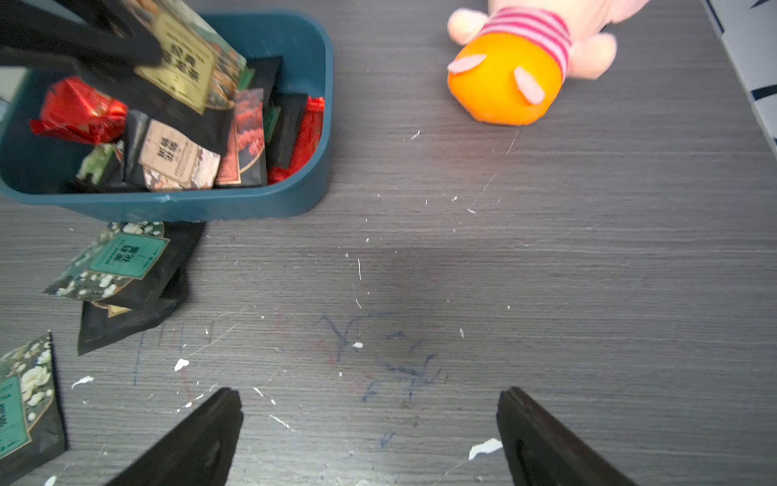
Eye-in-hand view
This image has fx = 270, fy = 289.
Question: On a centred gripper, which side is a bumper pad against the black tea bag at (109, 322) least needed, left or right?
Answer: right

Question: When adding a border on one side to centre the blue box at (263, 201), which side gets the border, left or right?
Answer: left

